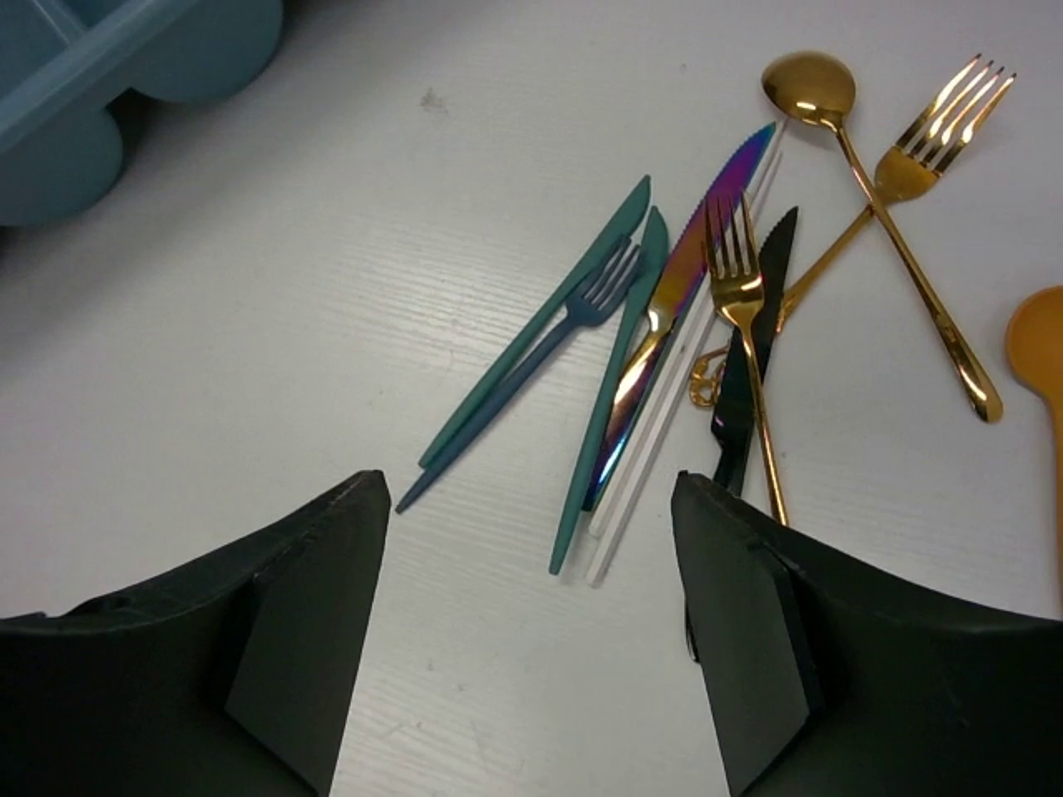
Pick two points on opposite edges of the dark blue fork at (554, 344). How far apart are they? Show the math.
Physical span ≈ 16.7 cm
Endpoints: (414, 502), (638, 250)
Apparent span = √((638 - 414)² + (502 - 250)²) = 337 px
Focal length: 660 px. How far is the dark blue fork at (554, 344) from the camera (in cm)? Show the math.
Distance = focal length · physical span / apparent span = 660 · 16.7 / 337 = 32.7 cm
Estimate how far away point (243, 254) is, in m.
0.38
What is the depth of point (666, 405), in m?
0.31
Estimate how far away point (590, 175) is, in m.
0.34
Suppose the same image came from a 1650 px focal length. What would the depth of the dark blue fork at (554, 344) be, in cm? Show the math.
Distance = focal length · physical span / apparent span = 1650 · 16.7 / 337 = 81.8 cm
